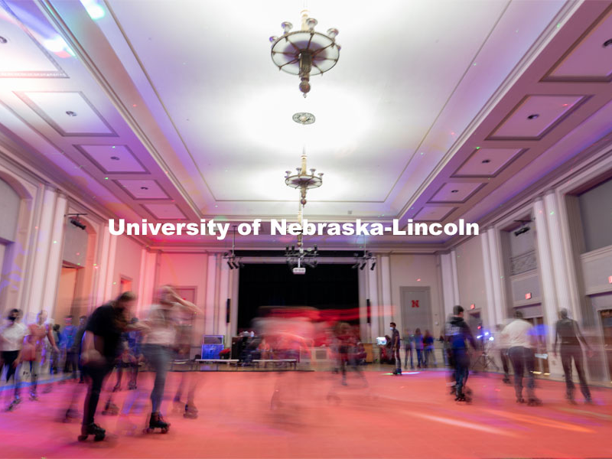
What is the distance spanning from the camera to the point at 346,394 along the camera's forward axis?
6524 millimetres

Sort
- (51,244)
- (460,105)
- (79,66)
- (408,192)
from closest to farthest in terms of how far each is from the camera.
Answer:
(79,66)
(460,105)
(51,244)
(408,192)

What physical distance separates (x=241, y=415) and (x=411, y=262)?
12994 mm

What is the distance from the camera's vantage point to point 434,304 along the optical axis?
643 inches

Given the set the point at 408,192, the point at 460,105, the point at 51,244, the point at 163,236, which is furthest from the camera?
the point at 163,236

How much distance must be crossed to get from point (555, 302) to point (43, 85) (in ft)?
35.5

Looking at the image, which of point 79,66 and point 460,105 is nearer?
point 79,66

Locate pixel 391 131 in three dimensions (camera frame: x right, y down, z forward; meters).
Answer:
(1.63, -1.89, 8.37)

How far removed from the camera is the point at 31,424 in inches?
157

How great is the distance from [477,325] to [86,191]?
12.2 metres

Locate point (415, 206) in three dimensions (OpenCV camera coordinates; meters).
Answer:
(2.98, -0.62, 11.88)

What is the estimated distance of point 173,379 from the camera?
876cm

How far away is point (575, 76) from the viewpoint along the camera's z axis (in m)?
6.23

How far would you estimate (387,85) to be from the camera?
22.5ft

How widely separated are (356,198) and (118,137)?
21.5ft

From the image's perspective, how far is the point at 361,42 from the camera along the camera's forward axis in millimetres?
5891

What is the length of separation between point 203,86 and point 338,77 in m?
2.14

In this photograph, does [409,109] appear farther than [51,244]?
No

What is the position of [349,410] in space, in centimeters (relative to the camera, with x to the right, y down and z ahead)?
(51, 210, 504)

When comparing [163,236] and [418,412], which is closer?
[418,412]

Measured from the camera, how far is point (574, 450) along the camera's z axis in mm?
3206

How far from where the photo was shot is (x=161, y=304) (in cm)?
374

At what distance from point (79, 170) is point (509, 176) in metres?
9.55
